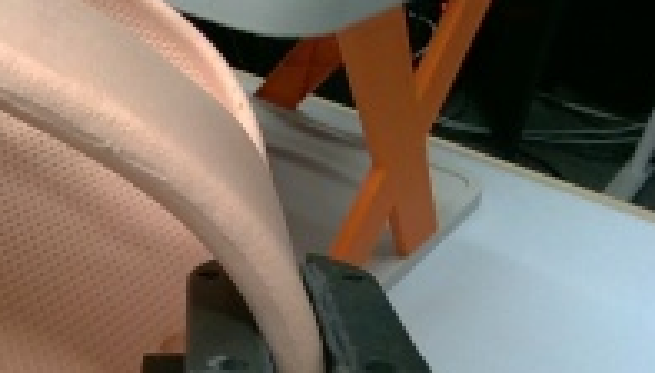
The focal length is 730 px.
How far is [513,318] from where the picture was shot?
39.3 cm

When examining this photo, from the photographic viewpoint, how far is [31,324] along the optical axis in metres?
0.14

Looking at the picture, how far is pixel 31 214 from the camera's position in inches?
5.98

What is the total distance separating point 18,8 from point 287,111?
47.8 centimetres

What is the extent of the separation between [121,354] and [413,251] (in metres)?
0.28

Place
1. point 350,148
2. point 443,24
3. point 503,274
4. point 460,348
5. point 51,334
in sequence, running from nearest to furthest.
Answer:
point 51,334 → point 443,24 → point 460,348 → point 503,274 → point 350,148

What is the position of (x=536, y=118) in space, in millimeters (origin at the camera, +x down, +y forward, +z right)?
(-199, 2371, 621)

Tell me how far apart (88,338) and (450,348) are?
25.1 cm

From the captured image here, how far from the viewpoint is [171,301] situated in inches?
5.90

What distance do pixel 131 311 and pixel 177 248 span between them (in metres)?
0.02

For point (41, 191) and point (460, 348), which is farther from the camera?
point (460, 348)

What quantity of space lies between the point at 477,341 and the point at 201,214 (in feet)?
1.04

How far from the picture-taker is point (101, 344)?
0.472ft

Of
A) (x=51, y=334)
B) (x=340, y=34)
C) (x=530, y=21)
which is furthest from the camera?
(x=530, y=21)

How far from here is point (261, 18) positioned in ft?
0.75

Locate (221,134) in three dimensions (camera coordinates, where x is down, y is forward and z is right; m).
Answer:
(-0.006, 0.091, -0.014)

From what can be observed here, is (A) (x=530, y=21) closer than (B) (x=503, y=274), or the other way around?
(B) (x=503, y=274)

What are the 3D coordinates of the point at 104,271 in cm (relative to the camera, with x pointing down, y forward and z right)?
(1.9, 15.4, -4.9)

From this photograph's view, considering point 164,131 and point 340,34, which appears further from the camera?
point 340,34

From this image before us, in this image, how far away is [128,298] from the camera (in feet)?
0.49

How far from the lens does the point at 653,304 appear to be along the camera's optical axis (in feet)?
1.39

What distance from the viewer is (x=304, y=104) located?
1.969ft

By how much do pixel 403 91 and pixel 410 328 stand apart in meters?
0.13
